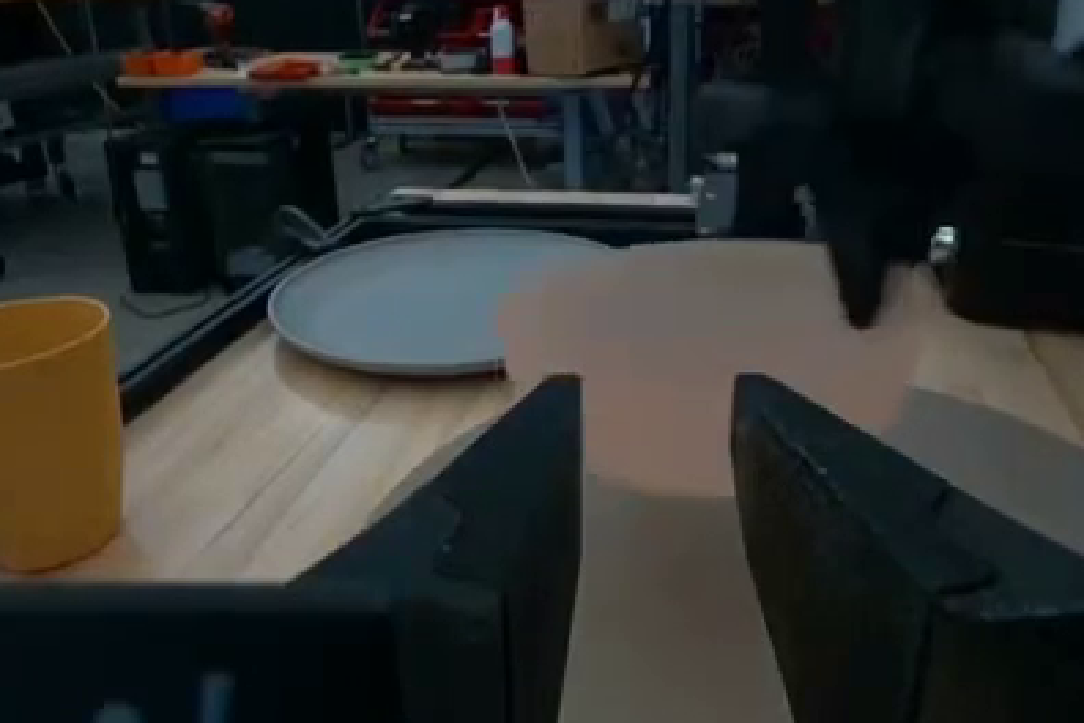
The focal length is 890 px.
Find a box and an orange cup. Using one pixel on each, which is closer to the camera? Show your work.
Box: at (581, 42), depth ≈ 284.0 cm
Orange cup: at (4, 368), depth ≈ 34.2 cm
Compare the depths: 34.2 < 284.0
Closer: orange cup
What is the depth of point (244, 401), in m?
0.53
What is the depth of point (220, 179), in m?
3.09
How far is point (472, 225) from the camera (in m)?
0.82
